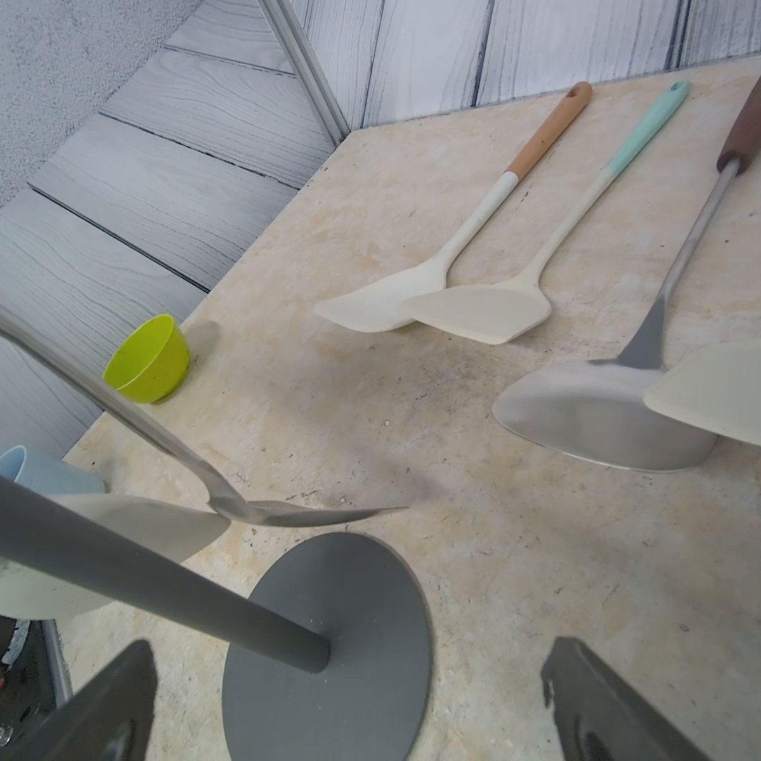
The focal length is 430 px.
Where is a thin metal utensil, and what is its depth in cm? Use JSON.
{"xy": [577, 408], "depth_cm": 22.6}
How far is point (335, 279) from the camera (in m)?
0.466
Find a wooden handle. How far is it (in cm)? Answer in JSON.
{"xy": [577, 96], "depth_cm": 39.8}
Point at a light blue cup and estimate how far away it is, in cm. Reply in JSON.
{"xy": [32, 468], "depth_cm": 40.4}
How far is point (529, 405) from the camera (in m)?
0.232
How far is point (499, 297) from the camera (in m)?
0.306
